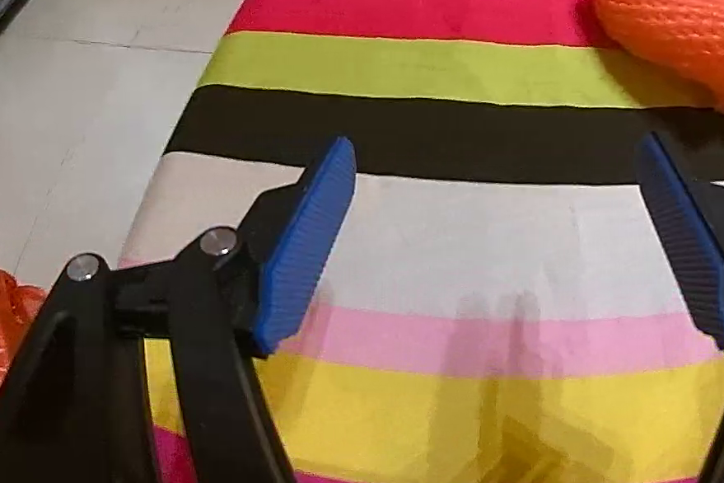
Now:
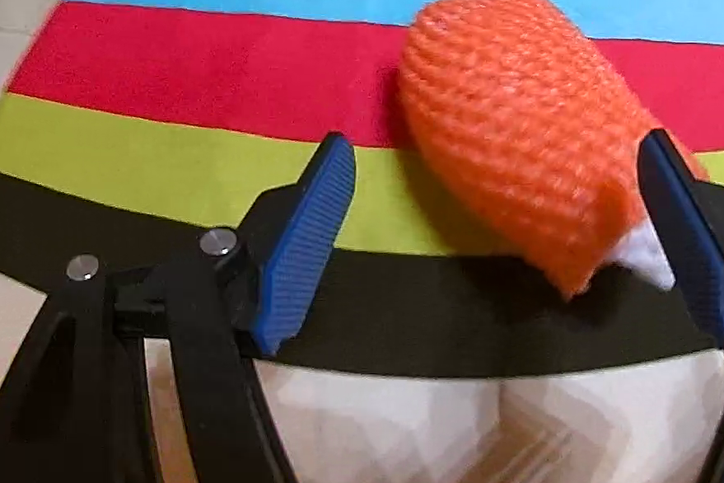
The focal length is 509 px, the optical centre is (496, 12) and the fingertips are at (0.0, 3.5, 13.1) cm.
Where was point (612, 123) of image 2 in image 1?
out of view
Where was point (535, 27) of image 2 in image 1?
out of view
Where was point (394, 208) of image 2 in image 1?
[602, 82]
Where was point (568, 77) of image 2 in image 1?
out of view
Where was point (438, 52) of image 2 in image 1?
out of view
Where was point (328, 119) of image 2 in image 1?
[542, 32]
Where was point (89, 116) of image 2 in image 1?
[329, 41]
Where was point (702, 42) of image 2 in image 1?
out of view
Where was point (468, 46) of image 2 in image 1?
out of view
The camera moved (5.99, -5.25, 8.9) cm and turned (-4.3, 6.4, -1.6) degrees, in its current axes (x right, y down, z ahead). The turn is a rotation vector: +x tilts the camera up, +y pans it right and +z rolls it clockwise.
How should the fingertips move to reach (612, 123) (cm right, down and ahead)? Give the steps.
In image 1: out of view, so can't triangulate
Depth ≈ 14.9 cm
Right of the camera ≈ 3.5 cm
Down from the camera ≈ 3.4 cm
From the fingertips = (right, down, depth) - fingertips = (3.5, 3.4, 14.9) - (0.0, 3.5, 13.1) = (3.5, -0.1, 1.8) cm
If I closed now, would that point be between the fingertips? no
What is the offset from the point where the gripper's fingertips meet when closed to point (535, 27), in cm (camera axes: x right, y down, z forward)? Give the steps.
In image 1: out of view, so can't triangulate
Depth ≈ 18.8 cm
Right of the camera = (x - centre x) × depth / focal length = (535 - 496) × 18.8 / 509 = 1.4 cm
Down from the camera = (y - centre y) × depth / focal length = (27 - 12) × 18.8 / 509 = 0.6 cm
From the fingertips = (right, down, depth) - fingertips = (1.4, 0.6, 18.8) - (0.0, 3.5, 13.1) = (1.4, -2.9, 5.7) cm
If I closed now, would that point be between the fingertips? no
